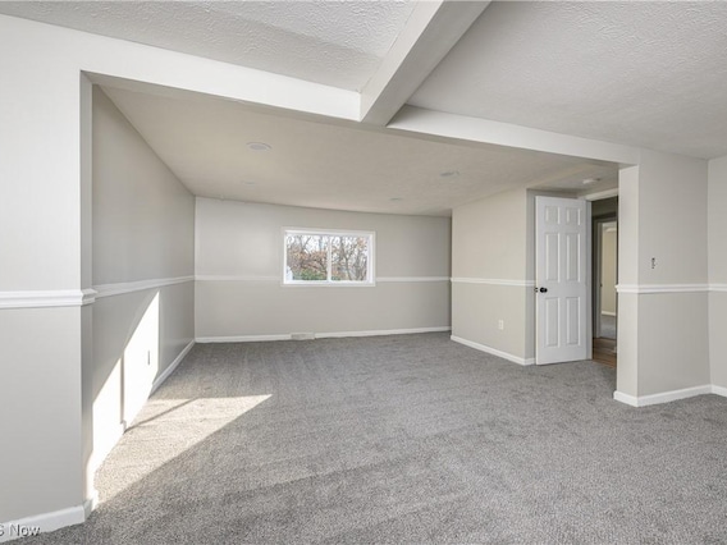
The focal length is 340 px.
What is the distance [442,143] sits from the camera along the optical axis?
8.44ft

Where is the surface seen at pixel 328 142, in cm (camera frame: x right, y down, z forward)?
(-27, -103, 269)

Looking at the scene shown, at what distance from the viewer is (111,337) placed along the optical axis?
2186 millimetres

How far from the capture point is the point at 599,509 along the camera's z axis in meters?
1.54

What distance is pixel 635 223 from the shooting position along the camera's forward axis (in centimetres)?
273

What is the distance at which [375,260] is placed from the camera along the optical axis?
5922 mm

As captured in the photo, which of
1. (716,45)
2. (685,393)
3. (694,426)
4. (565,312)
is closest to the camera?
(716,45)

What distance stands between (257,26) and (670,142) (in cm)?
307

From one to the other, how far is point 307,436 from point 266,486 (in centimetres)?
53

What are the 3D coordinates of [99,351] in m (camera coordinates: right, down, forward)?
(-1.49, 0.45, 1.99)

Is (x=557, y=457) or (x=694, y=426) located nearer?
(x=557, y=457)

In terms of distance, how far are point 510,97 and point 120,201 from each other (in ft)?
8.32

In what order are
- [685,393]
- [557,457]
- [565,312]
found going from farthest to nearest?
[565,312], [685,393], [557,457]

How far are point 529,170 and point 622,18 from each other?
2154 mm

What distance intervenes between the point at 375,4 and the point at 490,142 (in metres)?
1.29

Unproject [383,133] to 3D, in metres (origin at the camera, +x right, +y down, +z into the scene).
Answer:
(0.14, -0.93, 2.25)

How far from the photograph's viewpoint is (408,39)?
1.35 meters

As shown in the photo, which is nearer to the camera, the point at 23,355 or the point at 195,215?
the point at 23,355

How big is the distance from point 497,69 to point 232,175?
117 inches

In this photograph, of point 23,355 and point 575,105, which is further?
point 575,105

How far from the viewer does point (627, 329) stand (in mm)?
2810

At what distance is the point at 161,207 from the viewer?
328 cm

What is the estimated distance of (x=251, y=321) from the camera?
5.33 m
